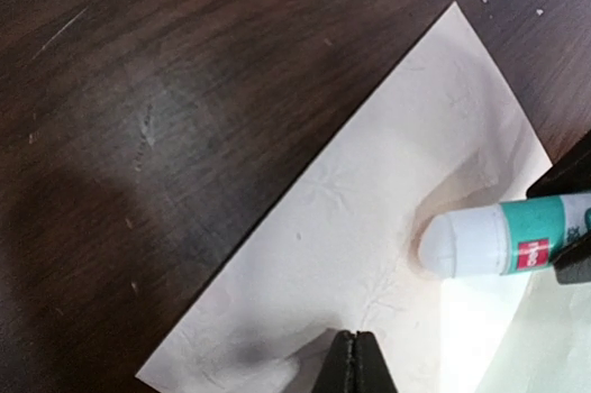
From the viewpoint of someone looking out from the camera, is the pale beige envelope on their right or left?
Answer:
right
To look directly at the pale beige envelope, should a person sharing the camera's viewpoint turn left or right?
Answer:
right
